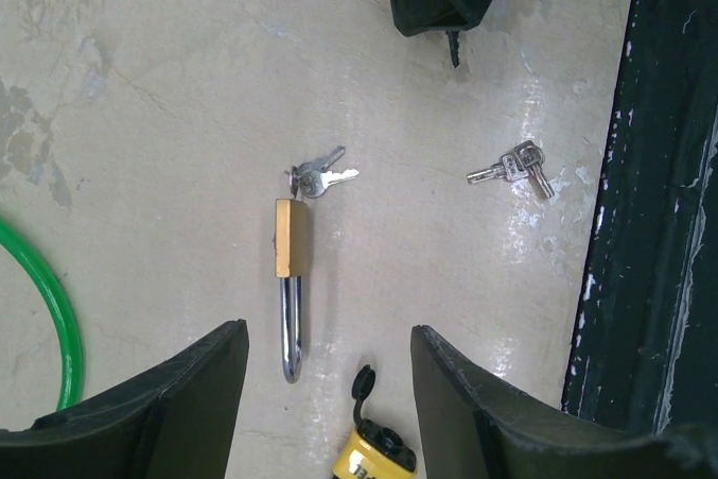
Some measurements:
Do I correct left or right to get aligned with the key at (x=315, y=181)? left
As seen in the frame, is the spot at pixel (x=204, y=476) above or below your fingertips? below
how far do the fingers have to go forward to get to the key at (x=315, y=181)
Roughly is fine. approx. 17 centimetres
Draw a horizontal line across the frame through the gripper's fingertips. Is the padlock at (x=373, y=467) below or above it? below
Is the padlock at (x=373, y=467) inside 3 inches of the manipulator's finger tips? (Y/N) N
